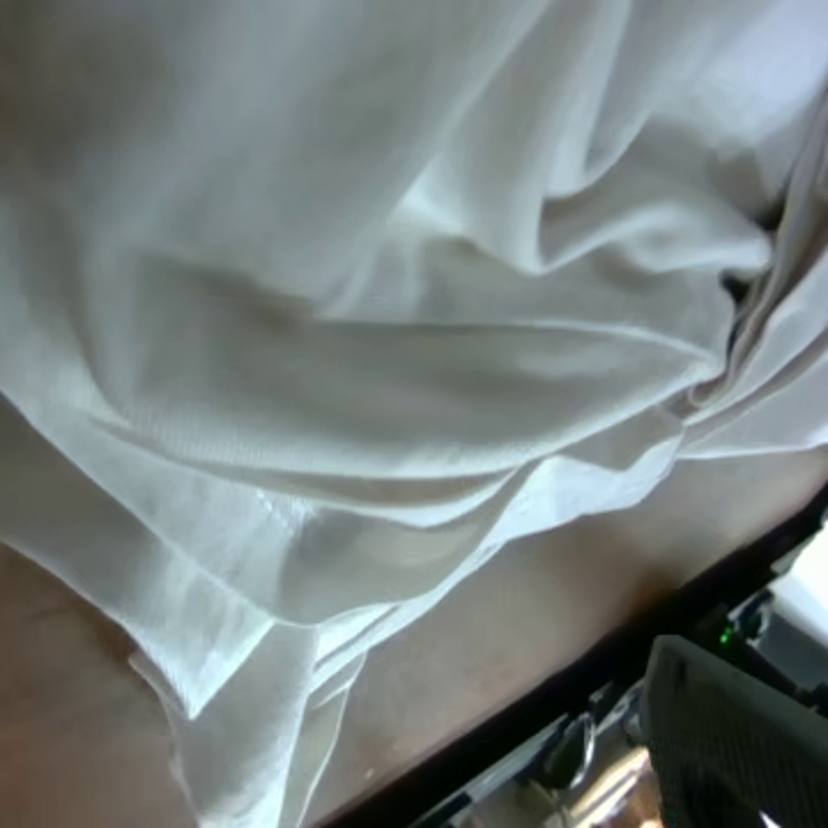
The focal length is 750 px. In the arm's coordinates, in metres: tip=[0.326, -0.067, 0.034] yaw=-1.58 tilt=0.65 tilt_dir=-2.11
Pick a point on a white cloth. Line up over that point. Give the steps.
White cloth: at (244, 272)
Where the gripper would land: (248, 590)
Gap right in the image ≈ 0.005 m
Gap up in the image ≈ 0.048 m
Image right, in the arm's axes = (cos(yaw), sin(yaw)) = (cos(-1.58), sin(-1.58)) = (-0.009, -1.000)
Image up, in the arm's axes = (-sin(yaw), cos(yaw)) = (1.000, -0.009)
Move = gap right × image right + gap up × image up = 0.005 × (-0.009, -1.000) + 0.048 × (1.000, -0.009) = (0.048, -0.005) m
Target = tip + move = (0.326, -0.067) + (0.048, -0.005) = (0.374, -0.072) m
Distance to move = √(0.048² + (-0.005)²) = 0.048 m
Already lined up (within 0.02 m)? 0.048 ≥ 0.02, so no
